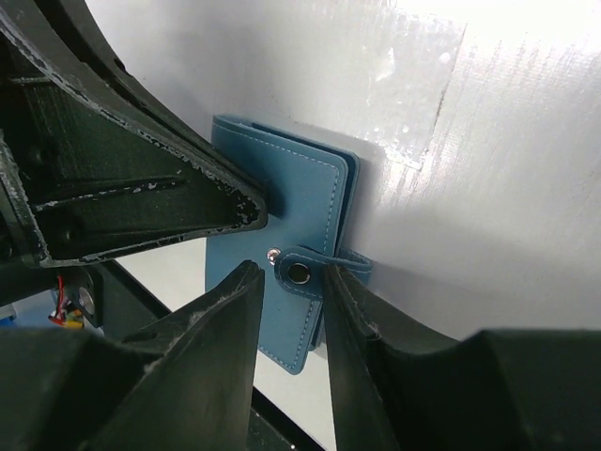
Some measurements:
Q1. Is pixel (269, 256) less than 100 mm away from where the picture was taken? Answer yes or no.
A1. no

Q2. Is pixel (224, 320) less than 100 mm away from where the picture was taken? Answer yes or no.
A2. yes

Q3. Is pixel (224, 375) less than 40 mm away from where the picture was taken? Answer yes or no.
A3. no

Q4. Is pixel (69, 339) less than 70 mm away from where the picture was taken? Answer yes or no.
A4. yes

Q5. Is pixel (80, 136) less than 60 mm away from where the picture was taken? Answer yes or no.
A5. no

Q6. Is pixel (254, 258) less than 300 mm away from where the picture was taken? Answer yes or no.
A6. yes

